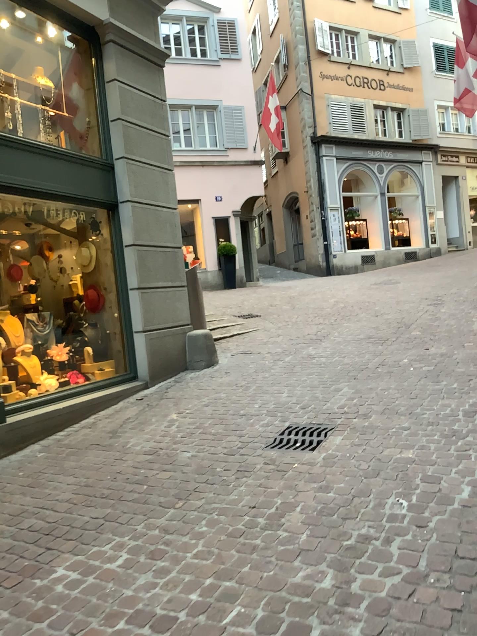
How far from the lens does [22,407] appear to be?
188 inches

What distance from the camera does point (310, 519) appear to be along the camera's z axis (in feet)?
8.23

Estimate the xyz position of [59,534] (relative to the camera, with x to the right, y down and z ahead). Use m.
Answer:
(-0.92, 1.15, 2.74)

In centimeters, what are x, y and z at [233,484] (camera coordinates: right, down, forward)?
(-2, 99, 304)

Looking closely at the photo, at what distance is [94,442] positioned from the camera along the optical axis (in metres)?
4.15

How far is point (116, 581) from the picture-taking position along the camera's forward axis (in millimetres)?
2271

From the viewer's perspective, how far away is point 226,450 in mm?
3631

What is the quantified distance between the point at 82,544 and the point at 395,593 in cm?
151

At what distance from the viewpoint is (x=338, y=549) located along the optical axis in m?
2.22

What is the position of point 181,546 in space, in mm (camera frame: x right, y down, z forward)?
(-259, 1088, 2455)

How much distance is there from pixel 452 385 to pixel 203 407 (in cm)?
209

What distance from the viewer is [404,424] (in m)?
3.56

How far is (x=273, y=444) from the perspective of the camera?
3.59 metres

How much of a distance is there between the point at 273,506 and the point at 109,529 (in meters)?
0.85

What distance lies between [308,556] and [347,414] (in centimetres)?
186

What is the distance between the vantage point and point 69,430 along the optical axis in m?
4.57
